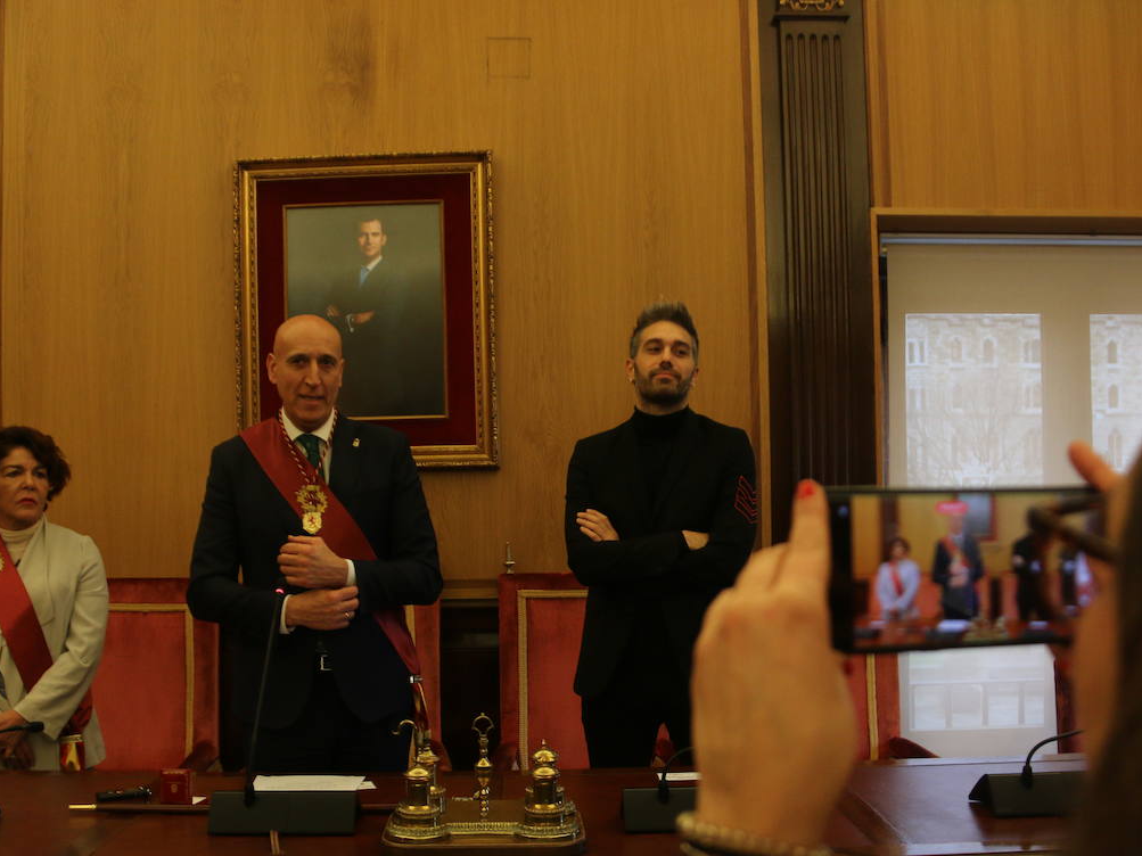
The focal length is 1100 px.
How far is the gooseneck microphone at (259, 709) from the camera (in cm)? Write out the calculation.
Edges: (281, 588), (245, 806)
Real size parallel to the image plane ≈ 39.0 cm
Size in the image = √((281 − 245)² + (806 − 588)²) = 221 px
Depth = focal length × real size / size in the image = 1100 × 39.0 / 221 = 194.1 cm
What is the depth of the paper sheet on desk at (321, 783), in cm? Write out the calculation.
Edges: (252, 783), (374, 783)
Real size parallel to the image plane ≈ 23.2 cm
Size in the image = 374 − 252 = 122 px
Depth = focal length × real size / size in the image = 1100 × 23.2 / 122 = 209.2 cm
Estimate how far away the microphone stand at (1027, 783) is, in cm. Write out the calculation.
Edges: (974, 784), (1082, 784)
Real size parallel to the image plane ≈ 19.7 cm
Size in the image = 1082 − 974 = 108 px
Depth = focal length × real size / size in the image = 1100 × 19.7 / 108 = 200.6 cm
